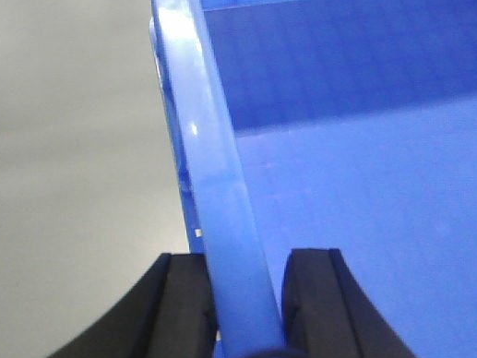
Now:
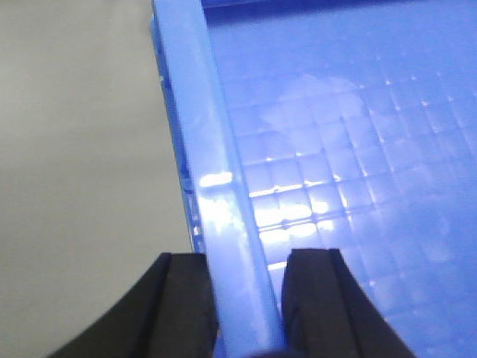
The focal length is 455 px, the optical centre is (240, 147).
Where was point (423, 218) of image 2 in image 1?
[425, 219]
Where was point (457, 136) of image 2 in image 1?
[457, 136]
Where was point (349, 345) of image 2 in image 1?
on the gripper
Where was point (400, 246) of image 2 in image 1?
[402, 248]
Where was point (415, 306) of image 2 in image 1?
[417, 308]
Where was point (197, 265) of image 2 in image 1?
on the gripper
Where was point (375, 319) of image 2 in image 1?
on the gripper
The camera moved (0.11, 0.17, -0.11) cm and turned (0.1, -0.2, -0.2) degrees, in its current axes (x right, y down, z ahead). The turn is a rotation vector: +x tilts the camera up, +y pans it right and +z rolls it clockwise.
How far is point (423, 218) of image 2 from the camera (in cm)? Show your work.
Match in image 1: (425, 219)
Lens distortion: small
With the camera's turn undone = (425, 219) rotated by (-0.1, 0.2, 0.2) degrees = (427, 221)
Parallax in x = 427 − 423 = 4 px, too small to triangulate
Depth ≈ 28.7 cm
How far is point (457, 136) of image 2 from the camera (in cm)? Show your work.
Match in image 1: (457, 136)
Lens distortion: small
With the camera's turn undone = (457, 136) rotated by (-0.1, 0.2, 0.2) degrees = (459, 138)
Parallax in x = 459 − 457 = 2 px, too small to triangulate
Depth ≈ 31.5 cm
